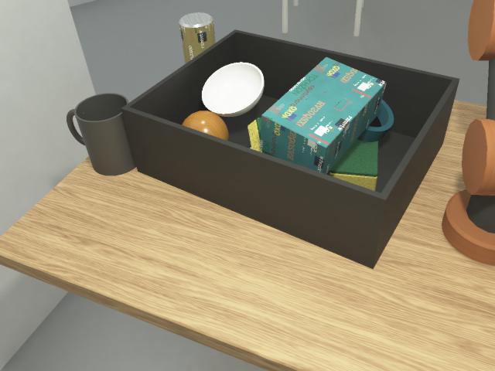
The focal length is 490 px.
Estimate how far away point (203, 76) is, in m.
0.843
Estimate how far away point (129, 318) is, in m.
1.332
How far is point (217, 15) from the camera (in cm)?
286.6
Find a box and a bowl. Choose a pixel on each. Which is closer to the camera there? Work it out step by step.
Box: at (321, 115), depth ≈ 62.9 cm
Bowl: at (233, 90), depth ≈ 81.6 cm
Comparison: 62.9 < 81.6
Answer: box
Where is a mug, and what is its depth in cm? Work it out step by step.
Location: (104, 134)
Edge pixels: (95, 95), (104, 175)
Apparent size = √((104 − 95)² + (175 − 95)²) = 81 px
Actual size ≈ 12.8 cm
Depth = focal length × actual size / apparent size = 490 × 12.8 / 81 = 77.4 cm
